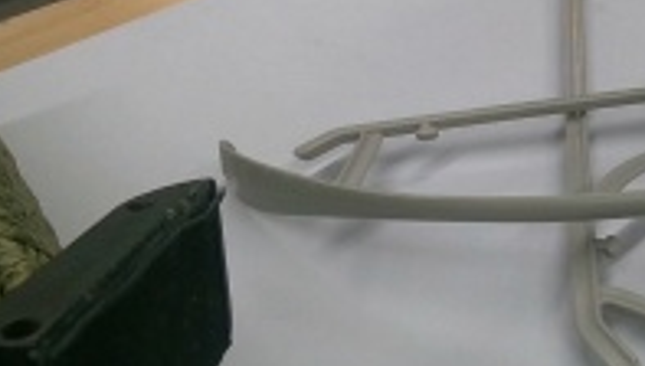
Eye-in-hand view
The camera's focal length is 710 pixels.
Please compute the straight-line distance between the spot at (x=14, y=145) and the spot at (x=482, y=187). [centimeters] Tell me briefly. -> The Euclidean distance from the spot at (x=14, y=145) to the spot at (x=482, y=187) measures 23.0 centimeters.
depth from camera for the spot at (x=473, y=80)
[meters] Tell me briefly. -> The spot at (x=473, y=80) sits 0.376 meters from the camera.
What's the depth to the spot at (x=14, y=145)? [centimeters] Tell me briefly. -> The spot at (x=14, y=145) lies at roughly 38.1 centimeters from the camera.
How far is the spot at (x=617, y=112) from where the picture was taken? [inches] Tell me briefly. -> The spot at (x=617, y=112) has a depth from the camera of 13.4 inches.
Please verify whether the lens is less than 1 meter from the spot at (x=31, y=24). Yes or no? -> yes
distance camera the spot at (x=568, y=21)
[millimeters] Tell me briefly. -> The spot at (x=568, y=21) lies at roughly 387 millimeters from the camera.
